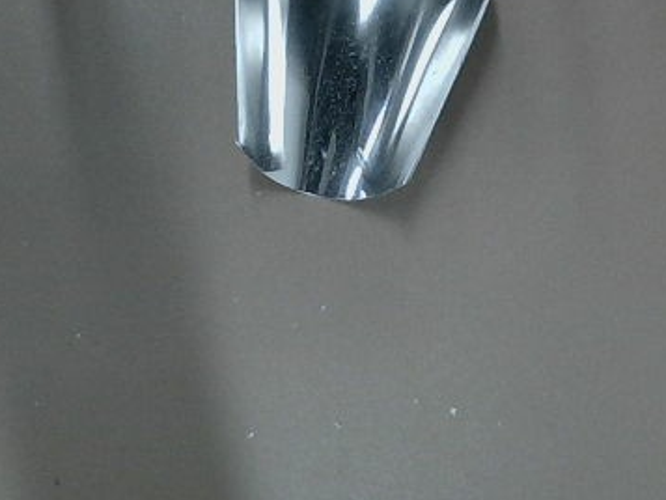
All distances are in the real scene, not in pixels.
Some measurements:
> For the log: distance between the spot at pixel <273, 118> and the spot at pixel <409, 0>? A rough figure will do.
3 inches.
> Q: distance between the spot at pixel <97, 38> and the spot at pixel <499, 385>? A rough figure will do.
8 inches.
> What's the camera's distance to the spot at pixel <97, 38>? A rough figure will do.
14 inches.
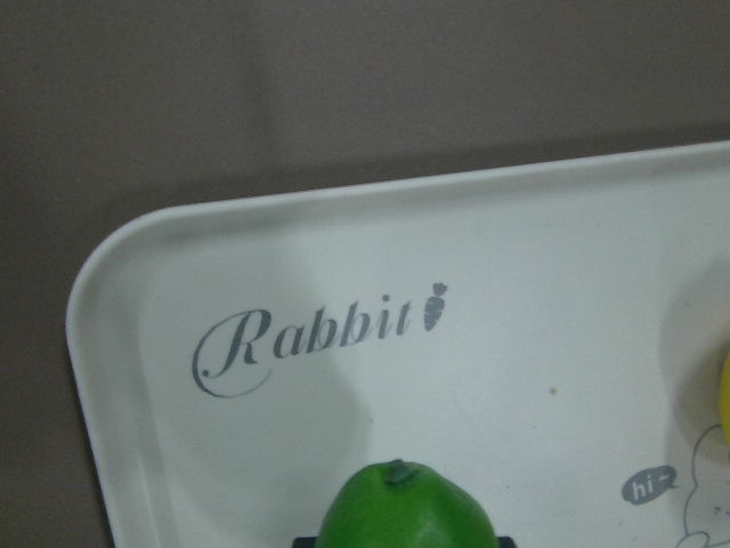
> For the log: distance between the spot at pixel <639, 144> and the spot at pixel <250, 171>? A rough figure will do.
6 inches.
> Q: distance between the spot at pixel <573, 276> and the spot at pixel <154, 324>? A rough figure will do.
6 inches.
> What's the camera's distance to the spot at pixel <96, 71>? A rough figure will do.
6 inches.
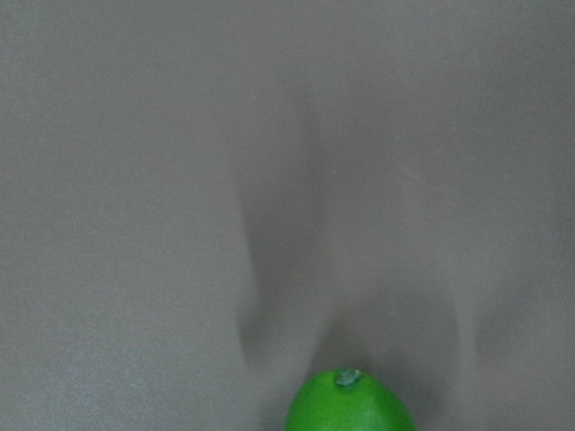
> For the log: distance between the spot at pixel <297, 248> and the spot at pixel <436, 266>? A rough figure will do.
2 inches.
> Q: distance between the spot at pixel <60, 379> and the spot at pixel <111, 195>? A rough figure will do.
3 inches.
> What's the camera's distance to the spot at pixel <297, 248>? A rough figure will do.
6 inches.
